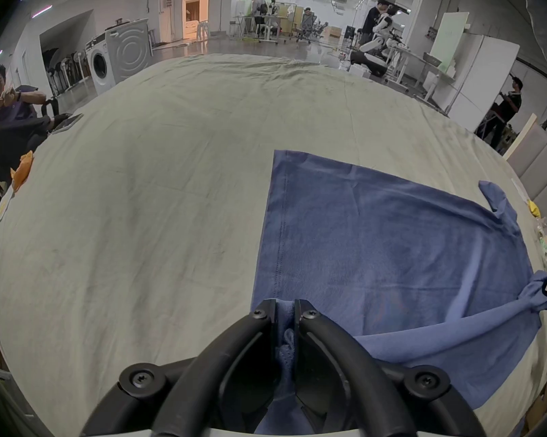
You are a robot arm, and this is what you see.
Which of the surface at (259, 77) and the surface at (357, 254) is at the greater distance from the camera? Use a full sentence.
Of the surface at (259, 77) and the surface at (357, 254), the more remote from the camera is the surface at (259, 77).
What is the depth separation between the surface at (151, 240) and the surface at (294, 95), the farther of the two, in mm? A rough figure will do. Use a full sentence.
Behind the surface at (151, 240), at a greater camera distance, sits the surface at (294, 95), by 197 millimeters.
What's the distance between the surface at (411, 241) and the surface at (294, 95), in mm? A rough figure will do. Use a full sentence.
The 3D distance between the surface at (411, 241) and the surface at (294, 95) comes to 362 millimeters.
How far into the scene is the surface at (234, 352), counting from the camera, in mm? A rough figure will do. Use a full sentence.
The surface at (234, 352) lies at roughly 63 millimeters from the camera.
